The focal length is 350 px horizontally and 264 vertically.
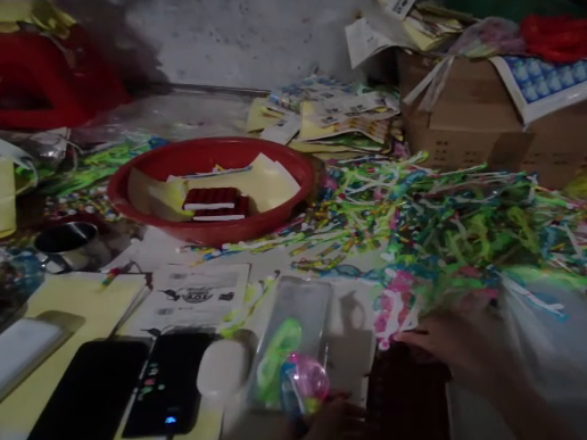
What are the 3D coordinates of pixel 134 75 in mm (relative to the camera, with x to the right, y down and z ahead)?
(-501, -614, 1212)

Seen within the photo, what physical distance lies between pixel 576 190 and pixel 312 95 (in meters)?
0.71

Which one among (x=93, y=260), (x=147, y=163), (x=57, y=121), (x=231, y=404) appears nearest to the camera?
(x=231, y=404)

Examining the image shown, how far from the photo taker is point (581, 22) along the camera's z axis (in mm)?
470

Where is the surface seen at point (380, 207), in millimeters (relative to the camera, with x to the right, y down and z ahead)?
(167, -31, 660)

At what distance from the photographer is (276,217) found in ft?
2.05

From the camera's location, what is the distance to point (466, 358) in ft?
1.08

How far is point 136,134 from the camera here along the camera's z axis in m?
0.98

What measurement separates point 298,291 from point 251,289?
0.08 m

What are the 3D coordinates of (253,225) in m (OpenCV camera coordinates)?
(-0.064, 0.012, 0.609)

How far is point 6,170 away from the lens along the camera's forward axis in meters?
0.79

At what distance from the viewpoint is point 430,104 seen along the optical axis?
635mm

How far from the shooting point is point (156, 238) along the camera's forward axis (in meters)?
0.68

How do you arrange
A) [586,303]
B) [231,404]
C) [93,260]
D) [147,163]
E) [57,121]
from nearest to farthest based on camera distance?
1. [231,404]
2. [586,303]
3. [93,260]
4. [147,163]
5. [57,121]

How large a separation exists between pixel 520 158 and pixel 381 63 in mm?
494

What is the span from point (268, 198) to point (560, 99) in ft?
1.85

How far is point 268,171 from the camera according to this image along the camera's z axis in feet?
2.50

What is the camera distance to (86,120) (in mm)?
939

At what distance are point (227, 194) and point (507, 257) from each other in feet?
1.75

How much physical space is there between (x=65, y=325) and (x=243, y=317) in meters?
0.24

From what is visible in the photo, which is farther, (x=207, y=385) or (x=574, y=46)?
(x=574, y=46)

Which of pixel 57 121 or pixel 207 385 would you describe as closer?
pixel 207 385
